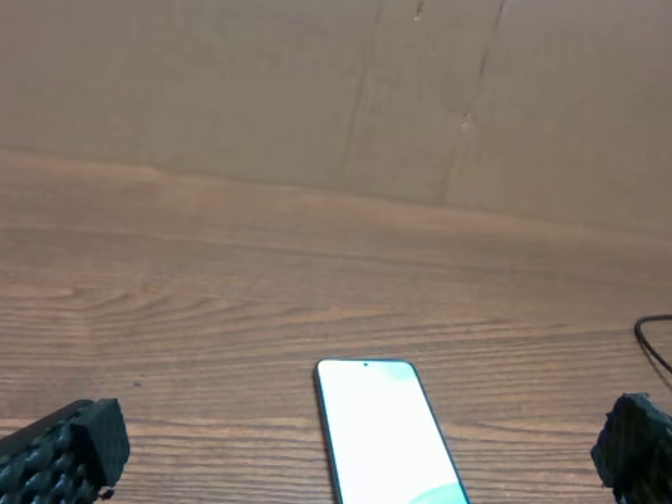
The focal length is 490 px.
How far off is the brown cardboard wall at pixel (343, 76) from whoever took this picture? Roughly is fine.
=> Close to 576 millimeters.
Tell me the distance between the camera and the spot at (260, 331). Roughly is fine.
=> The camera is 371 millimeters from the spot at (260, 331).
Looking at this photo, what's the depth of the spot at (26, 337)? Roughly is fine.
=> About 319 millimeters from the camera.
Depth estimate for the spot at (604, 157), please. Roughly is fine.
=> 681 millimeters or so.
